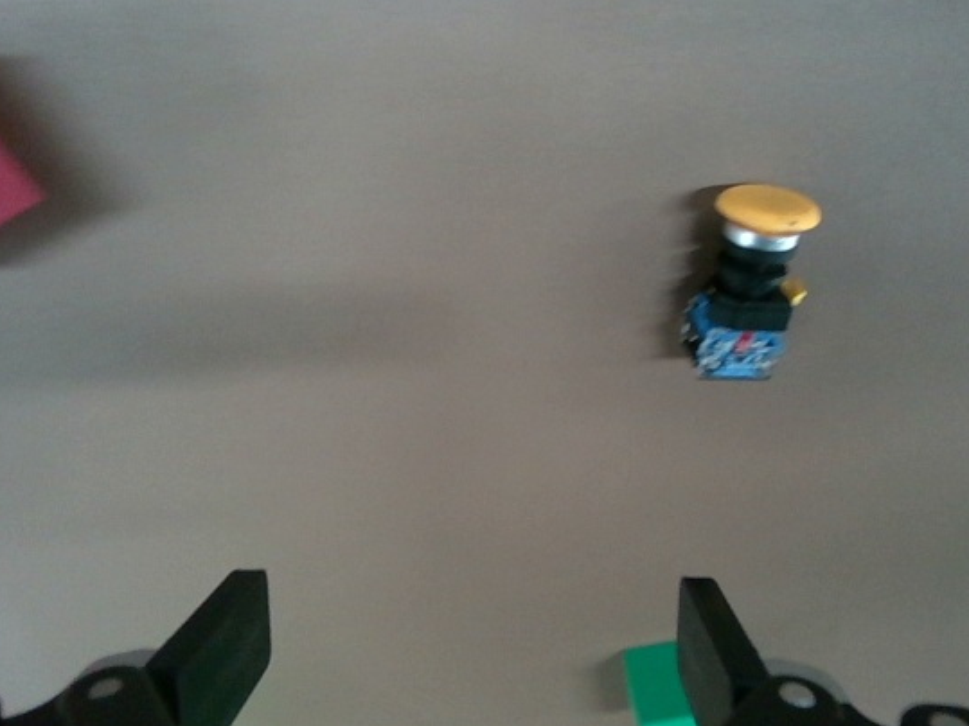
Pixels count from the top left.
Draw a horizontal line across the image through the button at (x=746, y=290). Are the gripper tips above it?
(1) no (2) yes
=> 1
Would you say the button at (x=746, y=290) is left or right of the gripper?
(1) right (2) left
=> 1
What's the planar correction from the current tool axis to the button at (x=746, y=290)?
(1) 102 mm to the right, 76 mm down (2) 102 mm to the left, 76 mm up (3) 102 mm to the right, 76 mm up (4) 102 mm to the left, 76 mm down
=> 3
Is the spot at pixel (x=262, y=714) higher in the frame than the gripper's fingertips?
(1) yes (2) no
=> 2
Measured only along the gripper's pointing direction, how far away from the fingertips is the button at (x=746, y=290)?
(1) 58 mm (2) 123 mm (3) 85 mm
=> 2
